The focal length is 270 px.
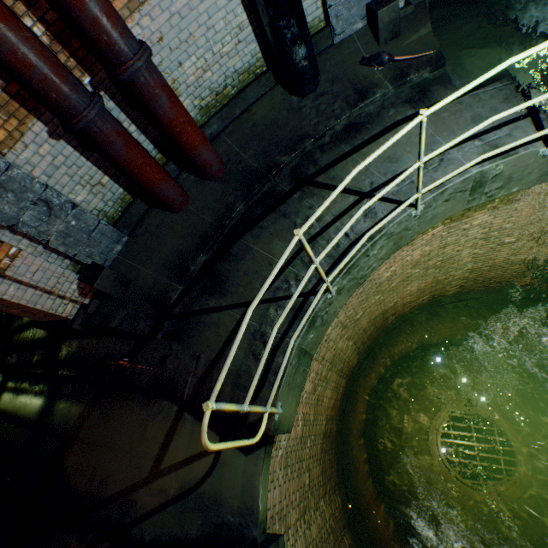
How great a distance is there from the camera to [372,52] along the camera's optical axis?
4.45 metres

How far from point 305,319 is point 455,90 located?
380 centimetres

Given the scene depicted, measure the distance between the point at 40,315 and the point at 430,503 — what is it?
527 inches

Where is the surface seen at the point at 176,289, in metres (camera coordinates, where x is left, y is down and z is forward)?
(1.44, 0.23, 4.05)

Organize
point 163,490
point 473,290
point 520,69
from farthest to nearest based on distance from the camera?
point 473,290 → point 520,69 → point 163,490

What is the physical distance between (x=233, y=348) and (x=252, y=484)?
2.12m

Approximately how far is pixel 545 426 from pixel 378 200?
1223cm

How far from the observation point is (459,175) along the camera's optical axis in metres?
3.20

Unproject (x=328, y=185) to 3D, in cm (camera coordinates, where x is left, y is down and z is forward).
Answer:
(-78, -127, 392)

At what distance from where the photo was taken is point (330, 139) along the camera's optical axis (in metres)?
4.31

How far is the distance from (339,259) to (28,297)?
13.9 feet

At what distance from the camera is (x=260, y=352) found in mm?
3213

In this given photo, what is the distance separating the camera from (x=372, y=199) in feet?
8.76

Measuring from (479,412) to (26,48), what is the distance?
49.1 ft

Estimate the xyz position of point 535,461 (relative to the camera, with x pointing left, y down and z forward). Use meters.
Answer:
(-9.17, 6.56, 9.60)

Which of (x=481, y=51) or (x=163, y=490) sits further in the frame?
(x=481, y=51)

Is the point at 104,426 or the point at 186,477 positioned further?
the point at 104,426

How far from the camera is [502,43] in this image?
13.3 feet

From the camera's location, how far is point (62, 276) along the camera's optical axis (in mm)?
3934

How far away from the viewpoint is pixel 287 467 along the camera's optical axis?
13.3 ft

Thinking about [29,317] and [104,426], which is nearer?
[104,426]

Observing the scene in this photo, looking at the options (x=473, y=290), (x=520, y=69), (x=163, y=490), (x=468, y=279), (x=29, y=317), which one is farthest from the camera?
(x=473, y=290)

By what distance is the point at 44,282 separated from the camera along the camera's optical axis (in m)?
3.77
